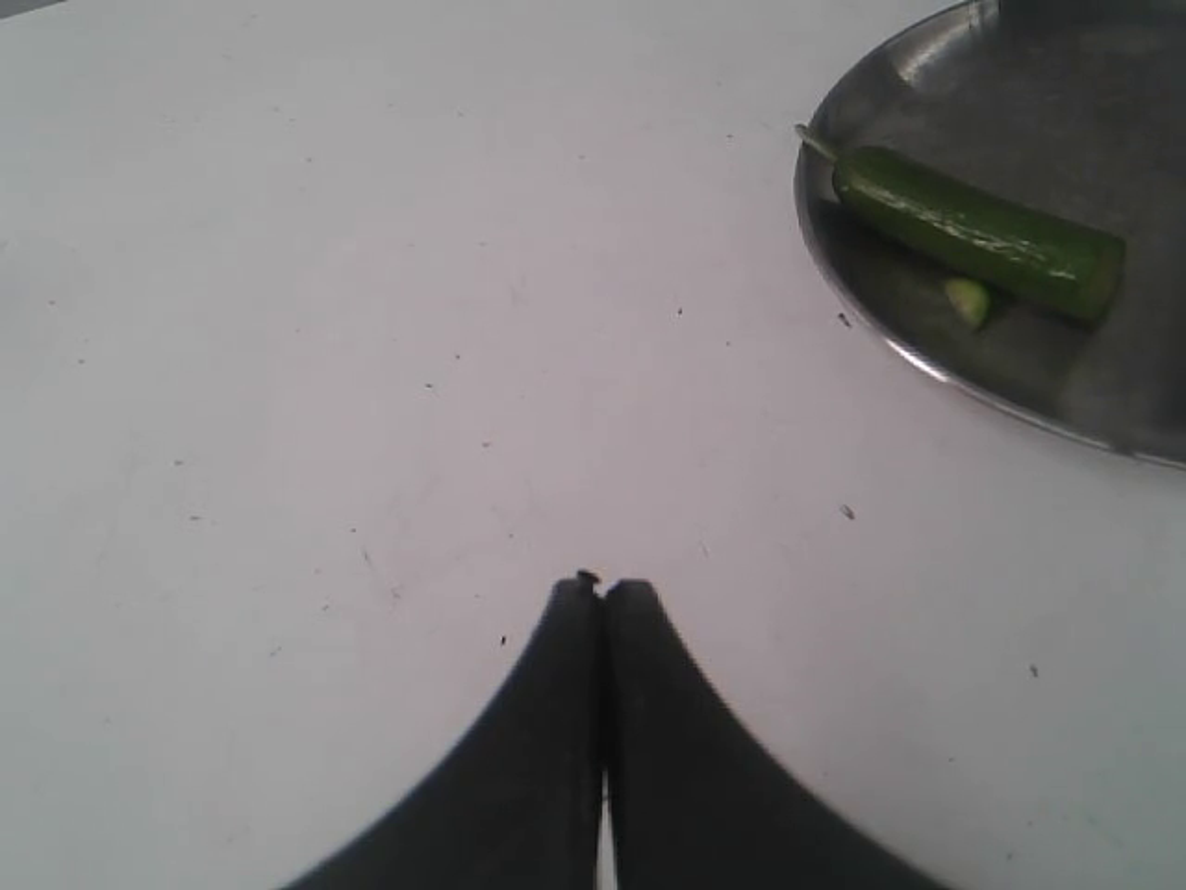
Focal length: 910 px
Tell me which of the vegetable and the plate sits nearer to the lens. Use a full sentence.
Of the vegetable and the plate, the lower depth value goes to the vegetable.
Give your best guess for how wide the vegetable is. I need it in cm. Use a full sentence.
To grasp the vegetable, the gripper must open about 2.5 cm.
Whats the length of the vegetable
I need it in cm. Use a full sentence.
The longest visible dimension of the vegetable is 9.5 cm.
